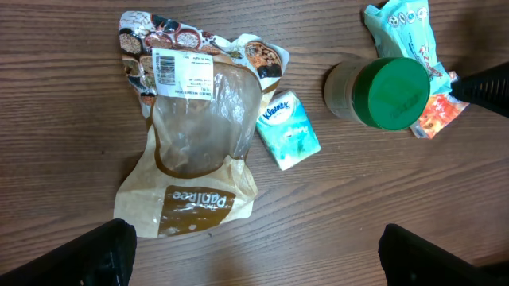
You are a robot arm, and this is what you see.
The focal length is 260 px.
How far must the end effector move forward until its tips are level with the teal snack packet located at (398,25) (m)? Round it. About 0.23 m.
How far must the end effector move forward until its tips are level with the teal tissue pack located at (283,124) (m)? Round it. About 0.18 m.
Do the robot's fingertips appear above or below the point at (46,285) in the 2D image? Above.
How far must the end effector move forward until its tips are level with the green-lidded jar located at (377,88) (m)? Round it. About 0.15 m.
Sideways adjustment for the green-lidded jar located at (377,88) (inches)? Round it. Right by 4 in.
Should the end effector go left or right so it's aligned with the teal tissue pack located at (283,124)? Right.
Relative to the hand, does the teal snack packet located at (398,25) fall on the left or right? Right.
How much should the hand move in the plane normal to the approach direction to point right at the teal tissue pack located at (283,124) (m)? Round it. Right by 0.03 m; down by 0.03 m.
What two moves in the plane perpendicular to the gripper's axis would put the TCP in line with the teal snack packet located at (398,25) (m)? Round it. Right by 0.15 m; up by 0.07 m.
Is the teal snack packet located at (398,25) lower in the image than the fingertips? No.
